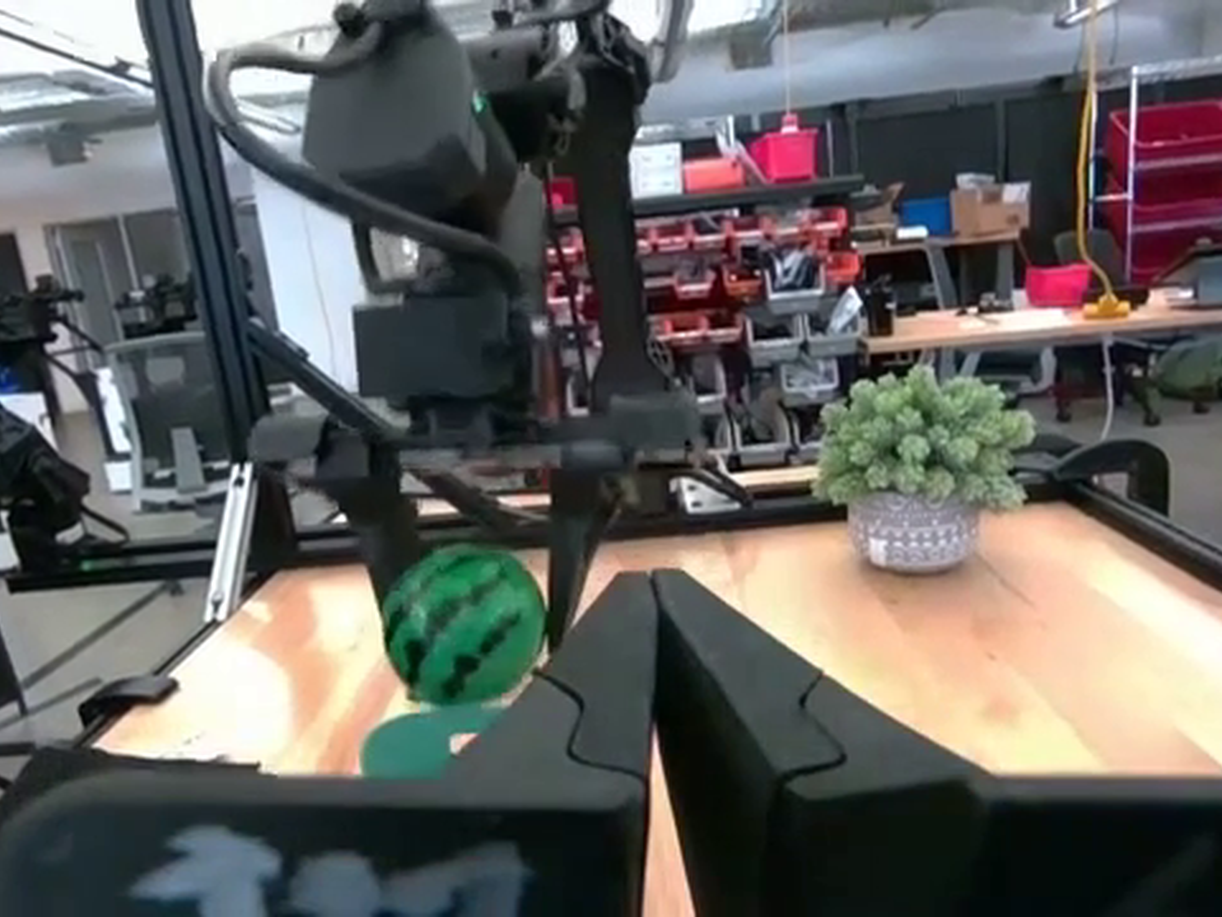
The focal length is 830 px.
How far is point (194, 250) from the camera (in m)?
0.717
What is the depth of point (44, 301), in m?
3.469
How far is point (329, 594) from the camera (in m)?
0.705
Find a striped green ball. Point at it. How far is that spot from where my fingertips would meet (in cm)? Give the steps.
Where the fingertips would meet: at (646, 602), depth ≈ 10.9 cm
Striped green ball: at (464, 610), depth ≈ 28.6 cm
Ahead = object depth - fingertip depth = 28.6 - 10.9 = 17.7 cm
Right of the fingertips ≈ -4.6 cm
Down from the fingertips ≈ 3.3 cm
Straight-line distance = sqrt(ahead^2 + right^2 + down^2) = sqrt(17.7^2 + (-4.6)^2 + 3.3^2) = 18.6 cm
